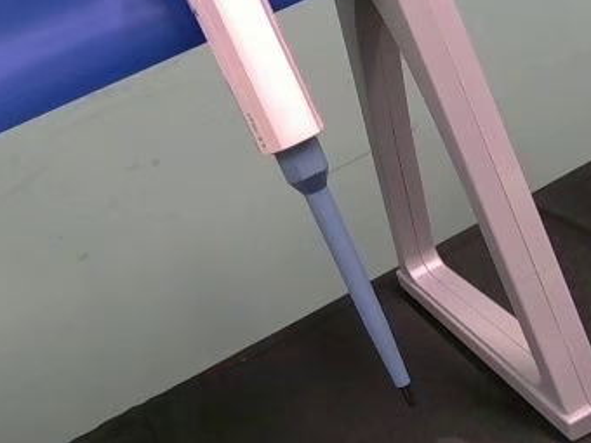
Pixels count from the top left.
[request] I need to know which is nearer the camera, the surface at column 225, row 212 or the hanging pipette at pixel column 237, row 0.
[reply] hanging pipette at pixel column 237, row 0
[request] How much distance separates the camera from the surface at column 418, row 233? Report lengths in millimeters. Number only.
[reply] 379
[request] In the actual world, the surface at column 178, row 200 is how far from the hanging pipette at pixel column 237, row 0? Report lengths in millimeters. Number only.
[reply] 461
[request] What distance is the surface at column 131, row 251 from the camera at? Report lengths in millimeters. Number only.
[reply] 669
[request] Can you tell how far the surface at column 18, row 388 is from the camera? Report lengths in millimeters. Number only.
[reply] 673
[request] Tell me how far into the scene the surface at column 73, row 417 sits, measured from the camera. Report lengths in millimeters. Number only.
[reply] 699
